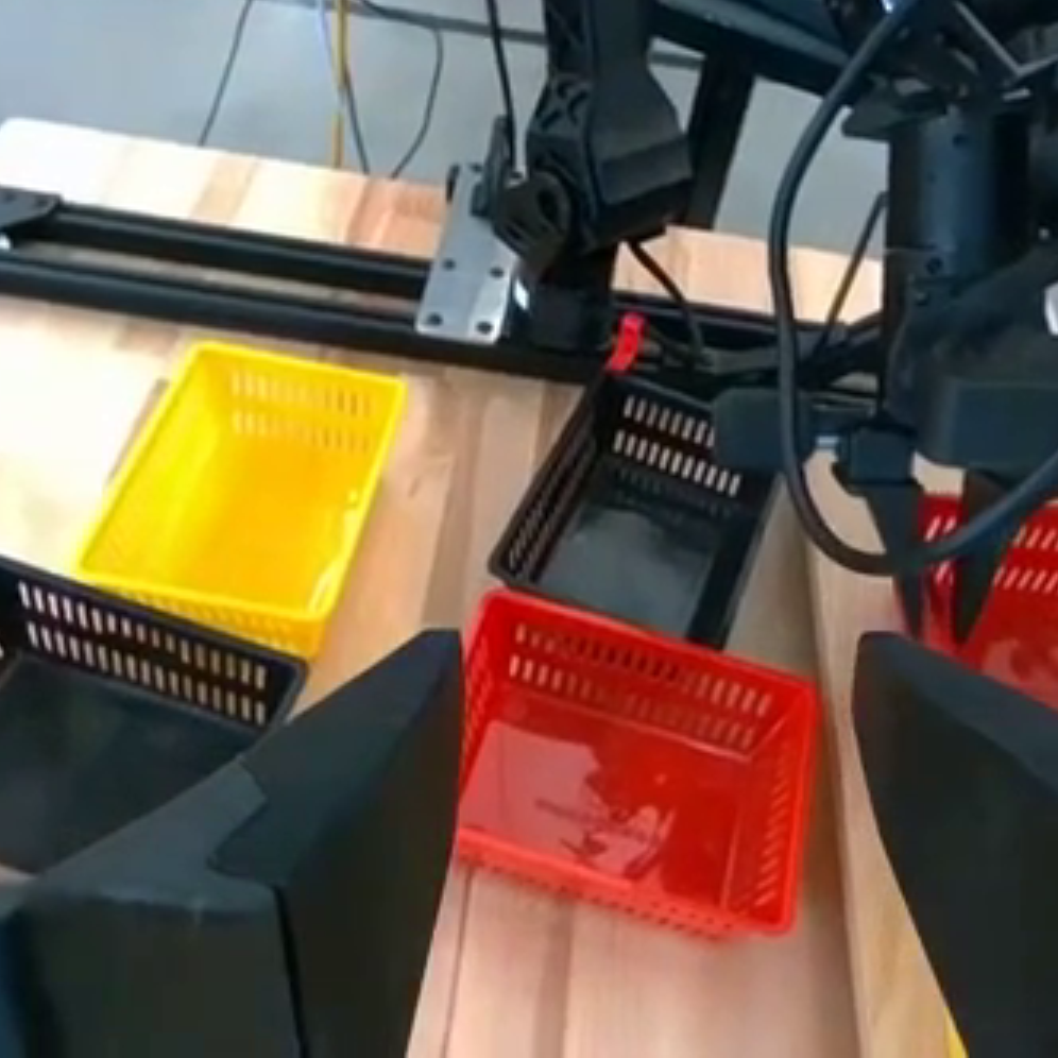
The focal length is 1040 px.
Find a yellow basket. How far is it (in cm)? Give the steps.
Location: (224, 533)
Edge pixels: (138, 444), (360, 521)
Apparent size = √((360 - 138)² + (521 - 444)²) = 235 px
True size ≈ 11.5 cm
Distance from the camera = focal length × true size / apparent size = 1040 × 11.5 / 235 = 50.9 cm
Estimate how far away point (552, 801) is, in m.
0.455
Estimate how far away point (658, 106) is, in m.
0.529
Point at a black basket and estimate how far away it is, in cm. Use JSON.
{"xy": [55, 702], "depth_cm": 45.3}
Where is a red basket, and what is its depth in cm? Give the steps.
Location: (635, 737)
Edge pixels: (596, 899), (672, 643)
Apparent size = √((672 - 596)² + (899 - 643)²) = 267 px
True size ≈ 11.2 cm
Distance from the camera = focal length × true size / apparent size = 1040 × 11.2 / 267 = 43.6 cm
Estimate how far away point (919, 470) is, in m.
0.562
